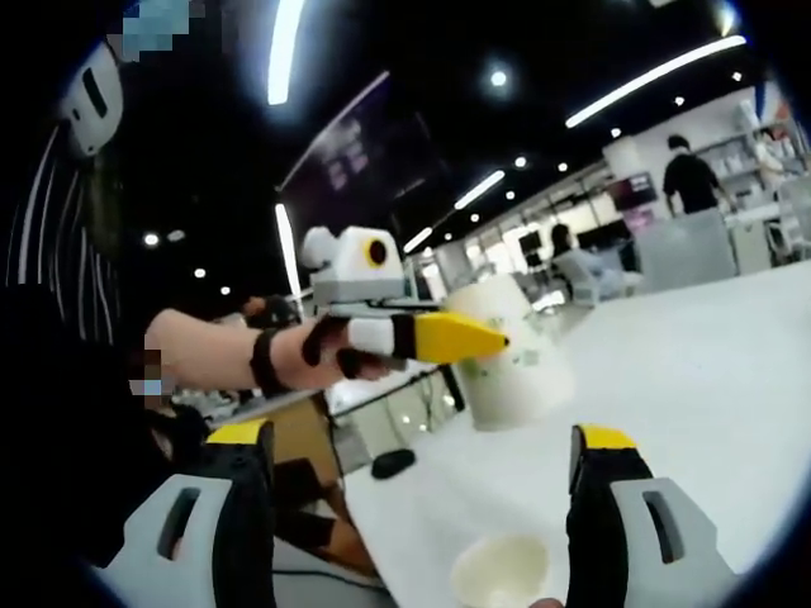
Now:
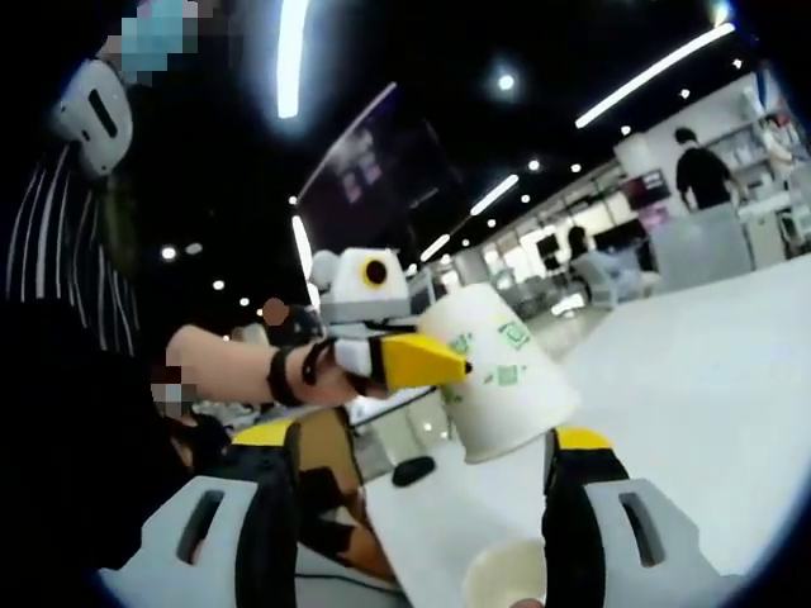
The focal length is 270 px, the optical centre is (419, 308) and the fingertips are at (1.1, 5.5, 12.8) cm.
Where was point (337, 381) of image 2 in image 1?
[331, 364]
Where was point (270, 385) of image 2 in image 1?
[253, 370]
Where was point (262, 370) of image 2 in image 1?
[245, 354]
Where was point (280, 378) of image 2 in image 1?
[264, 362]
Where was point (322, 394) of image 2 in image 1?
[313, 378]
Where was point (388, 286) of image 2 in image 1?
[387, 267]
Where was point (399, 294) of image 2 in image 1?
[396, 275]
